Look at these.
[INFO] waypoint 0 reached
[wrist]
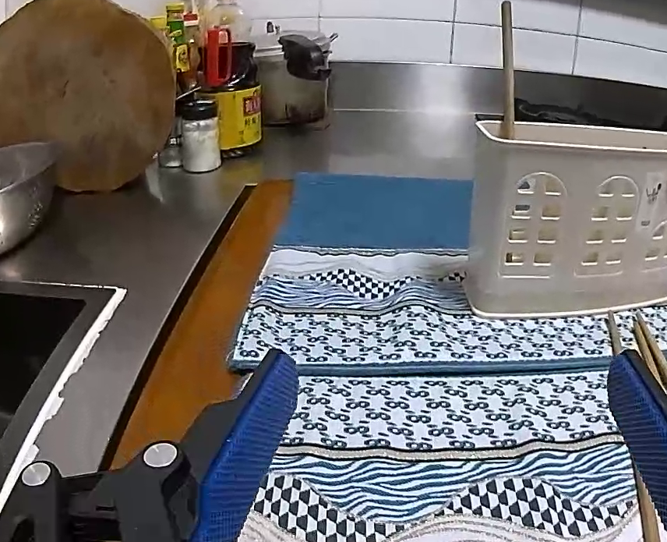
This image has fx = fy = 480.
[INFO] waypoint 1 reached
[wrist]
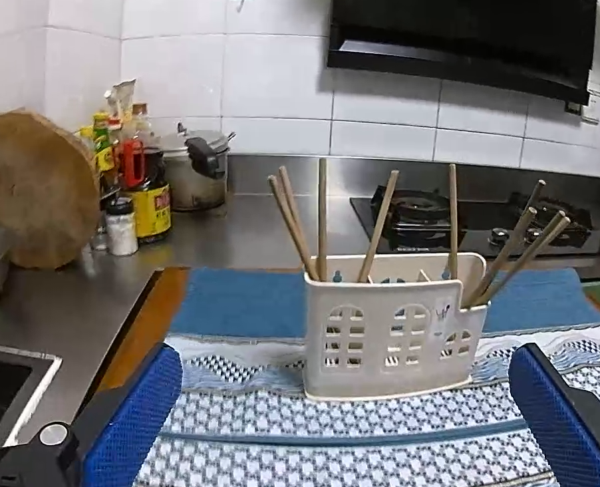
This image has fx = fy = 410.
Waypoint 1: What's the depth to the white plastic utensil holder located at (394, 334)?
It's roughly 38.6 centimetres from the lens.
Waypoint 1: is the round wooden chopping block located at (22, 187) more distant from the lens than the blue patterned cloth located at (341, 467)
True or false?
true
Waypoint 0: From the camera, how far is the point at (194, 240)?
The depth is 54.3 centimetres.
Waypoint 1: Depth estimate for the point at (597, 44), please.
Looks like 106.5 centimetres.
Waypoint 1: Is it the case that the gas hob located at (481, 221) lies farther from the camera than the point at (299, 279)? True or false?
true
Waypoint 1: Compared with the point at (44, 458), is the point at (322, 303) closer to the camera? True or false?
false
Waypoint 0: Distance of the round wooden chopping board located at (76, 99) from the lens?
About 61.3 centimetres.
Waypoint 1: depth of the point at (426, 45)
The point at (426, 45) sits about 104.5 centimetres away.
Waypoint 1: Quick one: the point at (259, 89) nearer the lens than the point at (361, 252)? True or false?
false
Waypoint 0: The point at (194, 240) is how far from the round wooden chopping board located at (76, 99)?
They're about 31.9 centimetres apart.
